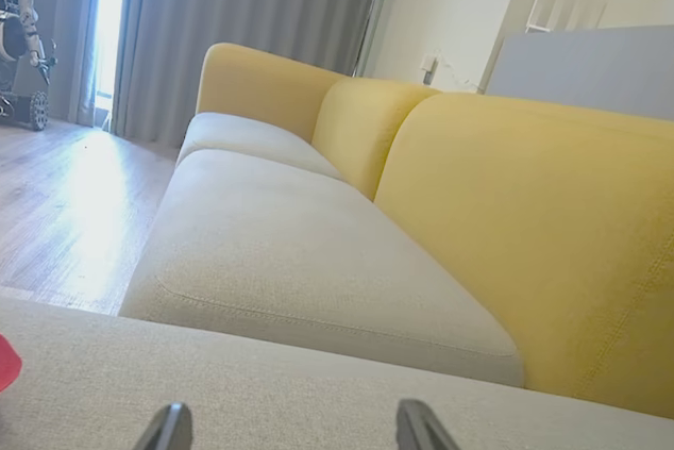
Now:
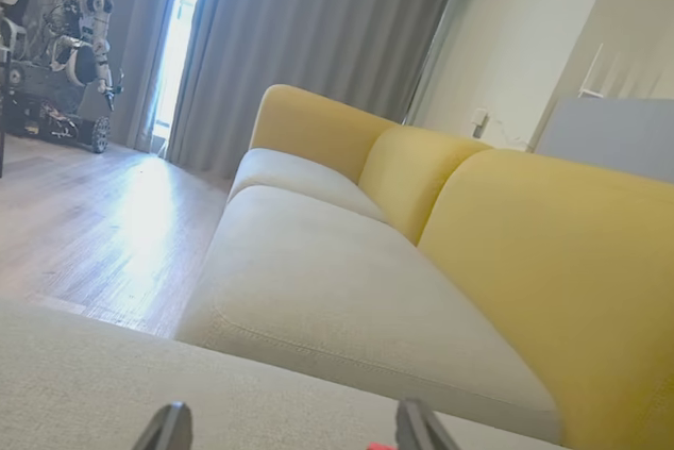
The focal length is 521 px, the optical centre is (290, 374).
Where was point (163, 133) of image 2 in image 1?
[105, 105]
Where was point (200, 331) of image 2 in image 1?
[143, 303]
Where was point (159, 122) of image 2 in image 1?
[100, 94]
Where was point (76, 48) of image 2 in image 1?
[2, 20]
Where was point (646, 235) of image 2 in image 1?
[597, 166]
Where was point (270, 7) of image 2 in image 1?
out of view
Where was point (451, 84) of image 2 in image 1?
[398, 31]
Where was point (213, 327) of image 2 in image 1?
[156, 298]
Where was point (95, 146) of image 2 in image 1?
[34, 123]
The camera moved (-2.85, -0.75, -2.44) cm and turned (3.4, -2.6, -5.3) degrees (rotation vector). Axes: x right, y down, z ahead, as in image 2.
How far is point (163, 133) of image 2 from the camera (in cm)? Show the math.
Same point in image 1: (105, 105)
Lens distortion: small
Without the rotation = (105, 105) rotated by (-3.4, 2.6, 5.3) degrees = (159, 132)
Disparity in x = 159 - 163 = -4 px, too small to triangulate
Depth ~ 351.2 cm
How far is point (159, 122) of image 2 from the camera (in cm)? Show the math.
Same point in image 1: (100, 94)
Lens distortion: small
Without the rotation = (100, 94) rotated by (-3.4, 2.6, 5.3) degrees = (155, 122)
Disparity in x = 155 - 159 = -4 px, too small to triangulate
Depth ~ 349.4 cm
